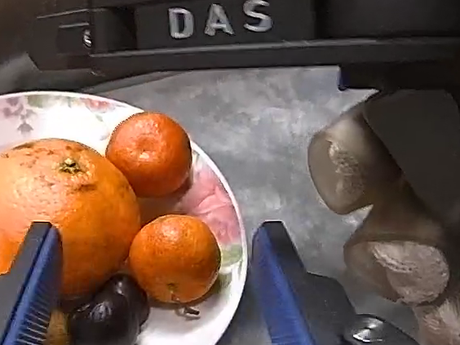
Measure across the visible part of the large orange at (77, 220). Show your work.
True size ≈ 6.6 cm
Endpoints: (5, 152), (122, 262)
Size in pixels = √((122 − 5)² + (262 − 152)²) = 161 px
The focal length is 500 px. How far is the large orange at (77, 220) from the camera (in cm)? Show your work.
Depth = focal length × true size ÷ size in pixels = 500 × 6.6 ÷ 161 = 20.5 cm
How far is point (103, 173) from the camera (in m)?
0.21
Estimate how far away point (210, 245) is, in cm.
19.2
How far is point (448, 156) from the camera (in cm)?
11.1
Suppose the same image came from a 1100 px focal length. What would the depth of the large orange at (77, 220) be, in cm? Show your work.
Depth = focal length × true size ÷ size in pixels = 1100 × 6.6 ÷ 161 = 45.1 cm
